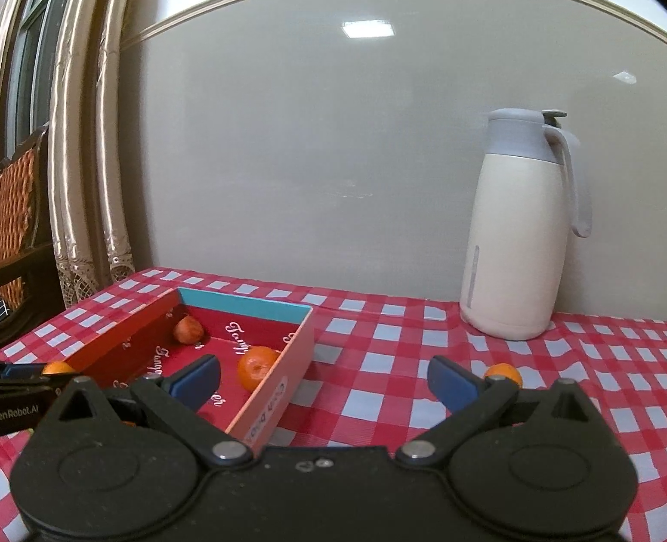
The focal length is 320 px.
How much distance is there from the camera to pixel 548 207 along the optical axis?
278mm

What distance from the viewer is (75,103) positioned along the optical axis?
431 millimetres

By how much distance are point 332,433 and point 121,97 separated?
0.788 meters

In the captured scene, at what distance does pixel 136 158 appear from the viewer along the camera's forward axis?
0.580 meters

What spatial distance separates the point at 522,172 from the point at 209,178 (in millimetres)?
504

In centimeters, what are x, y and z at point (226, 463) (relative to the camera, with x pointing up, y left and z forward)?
(-3.6, 2.0, 5.1)

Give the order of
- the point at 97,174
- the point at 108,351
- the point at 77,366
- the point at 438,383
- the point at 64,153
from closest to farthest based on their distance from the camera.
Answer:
the point at 438,383 < the point at 77,366 < the point at 108,351 < the point at 64,153 < the point at 97,174

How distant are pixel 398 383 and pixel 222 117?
20.03 inches

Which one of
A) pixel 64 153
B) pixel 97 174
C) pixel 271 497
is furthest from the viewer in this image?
pixel 97 174

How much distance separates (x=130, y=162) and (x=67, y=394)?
2.290 feet

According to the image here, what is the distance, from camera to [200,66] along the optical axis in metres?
0.481

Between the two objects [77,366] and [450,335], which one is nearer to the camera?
[77,366]

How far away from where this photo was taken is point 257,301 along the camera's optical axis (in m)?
0.314

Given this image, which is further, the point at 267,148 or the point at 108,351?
the point at 267,148

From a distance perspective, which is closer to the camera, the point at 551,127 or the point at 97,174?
the point at 551,127

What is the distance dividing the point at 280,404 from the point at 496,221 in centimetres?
28.0

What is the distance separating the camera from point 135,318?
0.270m

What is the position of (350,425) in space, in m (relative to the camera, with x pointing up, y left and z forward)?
(-0.120, -0.014, 0.228)

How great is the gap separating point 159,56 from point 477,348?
772 mm

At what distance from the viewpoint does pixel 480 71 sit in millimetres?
365

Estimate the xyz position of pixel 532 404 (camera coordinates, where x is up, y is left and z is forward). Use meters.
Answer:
(-0.037, -0.057, 0.072)

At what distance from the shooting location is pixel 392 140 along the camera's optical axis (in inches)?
17.34

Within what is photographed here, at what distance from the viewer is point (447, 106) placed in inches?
15.71
